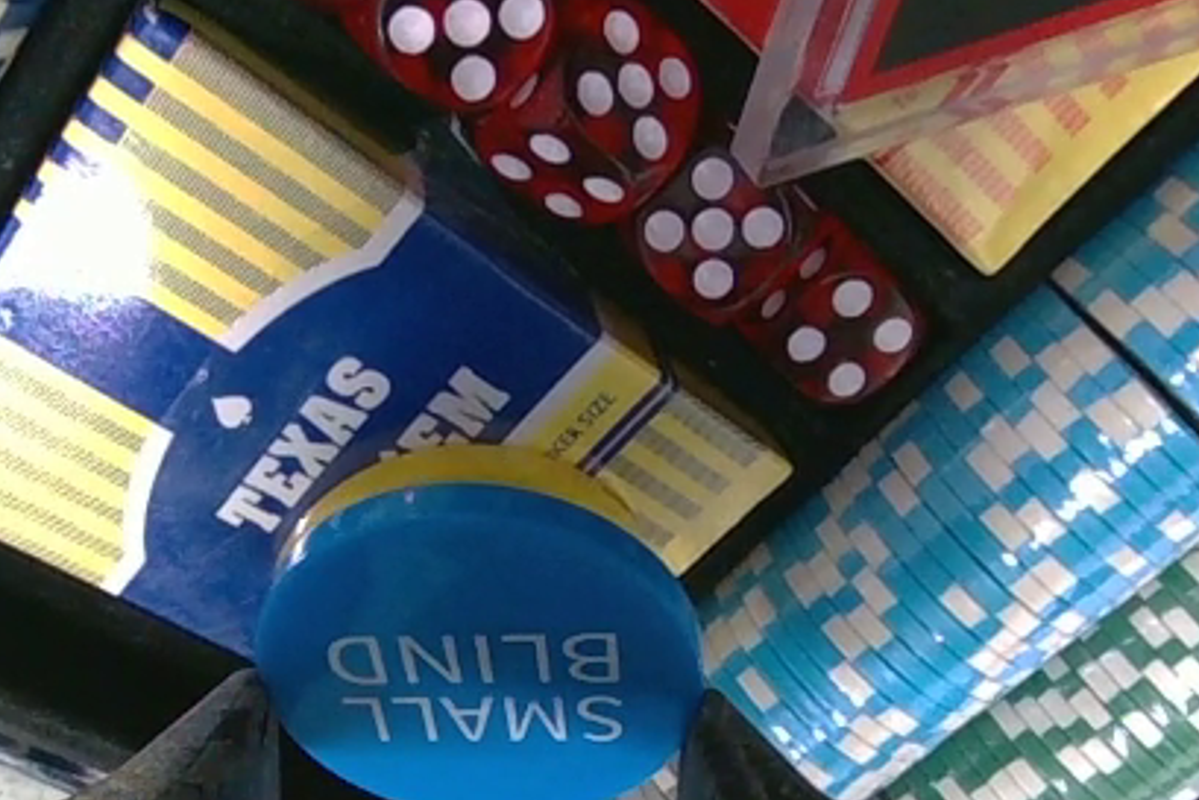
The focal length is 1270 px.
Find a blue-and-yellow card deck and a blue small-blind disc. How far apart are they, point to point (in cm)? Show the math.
Blue-and-yellow card deck: at (241, 347), depth: about 14.0 cm
Blue small-blind disc: at (476, 634), depth: about 13.4 cm
Offset in the image plane: about 4.1 cm
Depth offset = 14.0 - 13.4 = 0.6 cm
Distance = sqrt(offset in the image plane^2 + depth offset^2) = sqrt(4.1^2 + 0.6^2) = 4.1 cm
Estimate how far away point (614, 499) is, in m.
0.146
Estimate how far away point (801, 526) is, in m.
0.165
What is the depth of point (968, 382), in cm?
15.2
